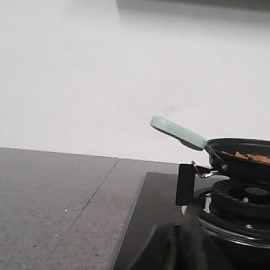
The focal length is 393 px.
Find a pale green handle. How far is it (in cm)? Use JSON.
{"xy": [177, 132], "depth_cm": 39.8}
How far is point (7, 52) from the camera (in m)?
0.703
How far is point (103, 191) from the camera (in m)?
0.555
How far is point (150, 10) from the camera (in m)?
0.685
